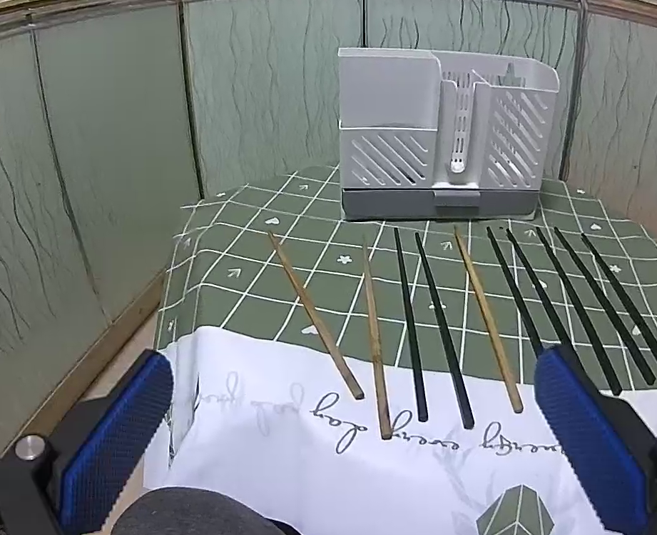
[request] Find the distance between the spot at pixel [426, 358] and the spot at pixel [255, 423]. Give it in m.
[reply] About 0.137m.
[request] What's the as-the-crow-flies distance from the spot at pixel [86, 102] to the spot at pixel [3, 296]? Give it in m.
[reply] About 0.389m.
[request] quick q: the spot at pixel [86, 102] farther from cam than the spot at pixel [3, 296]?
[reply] Yes.
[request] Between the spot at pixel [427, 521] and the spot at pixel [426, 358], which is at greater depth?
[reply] The spot at pixel [426, 358].
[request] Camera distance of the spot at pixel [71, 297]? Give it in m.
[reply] About 0.763m.
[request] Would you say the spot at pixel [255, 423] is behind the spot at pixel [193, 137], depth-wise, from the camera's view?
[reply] No.
